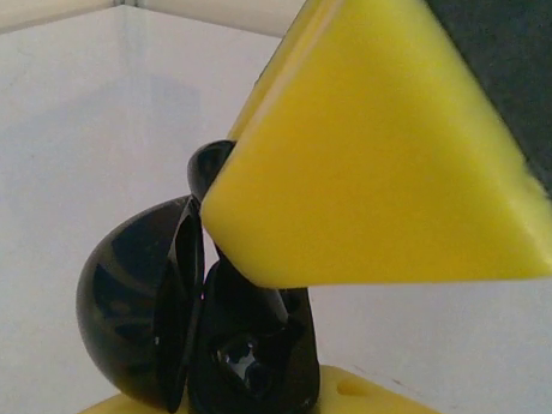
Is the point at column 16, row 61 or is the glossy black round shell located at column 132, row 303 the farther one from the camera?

the point at column 16, row 61

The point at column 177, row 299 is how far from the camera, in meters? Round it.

0.07m

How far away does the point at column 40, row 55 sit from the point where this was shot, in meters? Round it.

0.48m

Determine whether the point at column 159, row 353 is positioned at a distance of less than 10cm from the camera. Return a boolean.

true

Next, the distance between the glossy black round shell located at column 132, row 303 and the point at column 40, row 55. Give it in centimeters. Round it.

50cm

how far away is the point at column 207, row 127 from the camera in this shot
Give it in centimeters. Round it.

38cm

